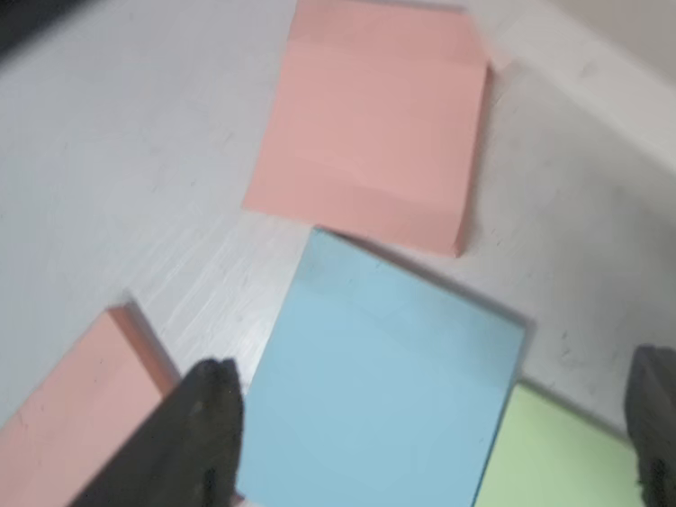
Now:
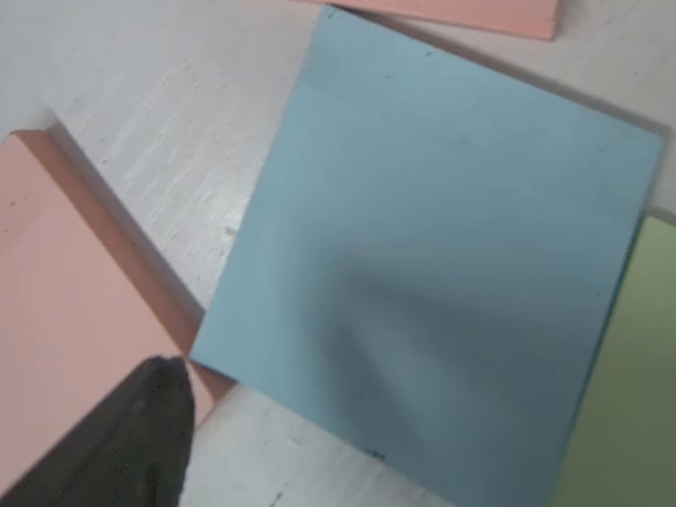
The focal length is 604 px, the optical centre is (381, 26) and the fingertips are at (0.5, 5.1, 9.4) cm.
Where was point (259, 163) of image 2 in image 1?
[266, 335]
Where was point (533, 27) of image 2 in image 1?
[444, 248]
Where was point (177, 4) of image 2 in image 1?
[217, 219]
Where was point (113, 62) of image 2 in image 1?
[173, 258]
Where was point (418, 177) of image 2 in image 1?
[369, 352]
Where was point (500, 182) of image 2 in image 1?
[421, 357]
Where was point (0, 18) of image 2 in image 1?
[99, 224]
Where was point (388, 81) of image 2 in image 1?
[351, 283]
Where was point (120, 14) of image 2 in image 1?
[179, 224]
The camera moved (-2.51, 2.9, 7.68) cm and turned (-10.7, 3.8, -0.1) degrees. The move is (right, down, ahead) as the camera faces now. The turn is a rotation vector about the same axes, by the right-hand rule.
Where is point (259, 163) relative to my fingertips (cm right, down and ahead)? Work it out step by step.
Same point in image 1: (266, 335)
Lens distortion: small, but non-square pixels can throw off triangulation
Depth by eye ≈ 13.7 cm
Right of the camera ≈ -2.8 cm
Down from the camera ≈ 2.9 cm
From the fingertips = (right, down, depth) - fingertips = (-2.8, 2.9, 13.7) - (0.5, 5.1, 9.4) = (-3.3, -2.2, 4.3) cm
If I closed now, would that point be between the fingertips? no
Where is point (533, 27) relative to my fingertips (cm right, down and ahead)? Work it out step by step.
Same point in image 1: (444, 248)
Lens distortion: small
With the camera's turn undone = (444, 248) rotated by (10.7, -3.8, 0.1) degrees = (401, 126)
Shift in x = 401 - 533 = -132 px
Pixels from centre = 401 - 381 = 20 px
Depth = (focal length × move right - pixels from centre × move ahead) / shift = (604 × (-2.51) - 20 × 7.68) / (-132) = (-1516.04 - 153.6) / (-132) = -1669.64 / (-132) = 12.6 cm
Right of the camera = (x - centre x) × depth / focal length = (533 - 381) × 12.6 / 604 = 3.2 cm
Down from the camera = (y - centre y) × depth / focal length = (27 - 26) × 12.6 / 604 = 0.0 cm
From the fingertips = (right, down, depth) - fingertips = (3.2, 0.0, 12.6) - (0.5, 5.1, 9.4) = (2.7, -5.1, 3.2) cm
If I closed now, would that point be between the fingertips? no
